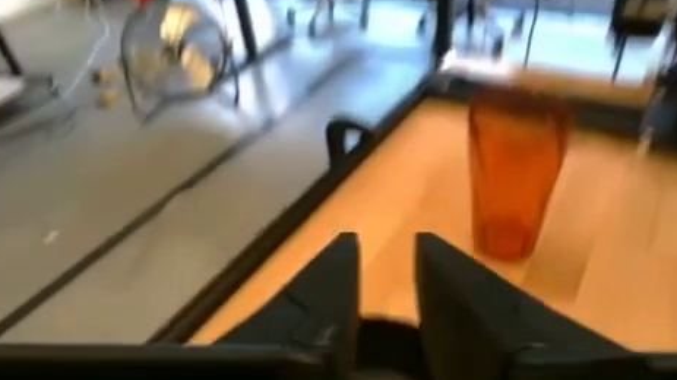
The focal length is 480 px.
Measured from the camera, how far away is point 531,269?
18.83 inches

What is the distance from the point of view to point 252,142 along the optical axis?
2.430m

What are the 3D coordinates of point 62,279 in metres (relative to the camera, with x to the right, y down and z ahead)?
(-1.056, 0.343, 1.805)

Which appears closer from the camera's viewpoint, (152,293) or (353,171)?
(353,171)

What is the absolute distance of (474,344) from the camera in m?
0.070

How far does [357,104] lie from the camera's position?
2.606 metres

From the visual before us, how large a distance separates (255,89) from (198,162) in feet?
2.468

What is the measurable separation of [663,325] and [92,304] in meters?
1.749

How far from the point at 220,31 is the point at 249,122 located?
23.55 inches

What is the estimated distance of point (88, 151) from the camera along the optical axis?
8.338ft

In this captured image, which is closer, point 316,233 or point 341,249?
point 341,249

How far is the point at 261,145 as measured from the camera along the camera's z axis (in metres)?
2.395

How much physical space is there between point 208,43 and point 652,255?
2.646m

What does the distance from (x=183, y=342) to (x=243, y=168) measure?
1.850 meters

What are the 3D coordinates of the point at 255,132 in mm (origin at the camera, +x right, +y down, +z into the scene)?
(-442, -307, 2504)

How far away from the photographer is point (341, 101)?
8.711 feet

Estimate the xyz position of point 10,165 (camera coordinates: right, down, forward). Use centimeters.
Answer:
(-175.6, -13.0, 251.0)

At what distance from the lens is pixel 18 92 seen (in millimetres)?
2981

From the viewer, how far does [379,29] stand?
3.369 meters

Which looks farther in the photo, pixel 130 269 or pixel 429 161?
pixel 130 269

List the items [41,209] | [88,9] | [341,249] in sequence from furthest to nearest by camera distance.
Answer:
[88,9] > [41,209] > [341,249]

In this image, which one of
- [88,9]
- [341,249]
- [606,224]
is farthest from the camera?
[88,9]

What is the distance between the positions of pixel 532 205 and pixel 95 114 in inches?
118.08
